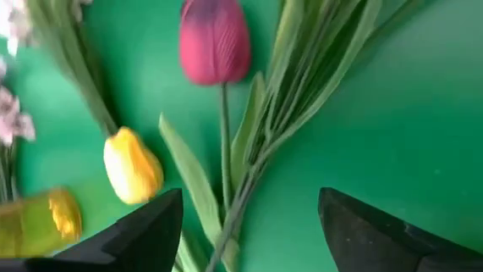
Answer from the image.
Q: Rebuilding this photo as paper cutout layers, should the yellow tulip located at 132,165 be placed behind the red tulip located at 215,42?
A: yes
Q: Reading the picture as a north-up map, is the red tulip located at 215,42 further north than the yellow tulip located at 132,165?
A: yes
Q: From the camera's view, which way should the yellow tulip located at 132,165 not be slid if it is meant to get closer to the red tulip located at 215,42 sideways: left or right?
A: left
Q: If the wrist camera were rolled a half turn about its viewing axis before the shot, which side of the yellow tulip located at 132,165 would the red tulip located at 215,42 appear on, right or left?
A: left
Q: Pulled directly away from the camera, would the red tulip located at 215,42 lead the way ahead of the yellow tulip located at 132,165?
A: no
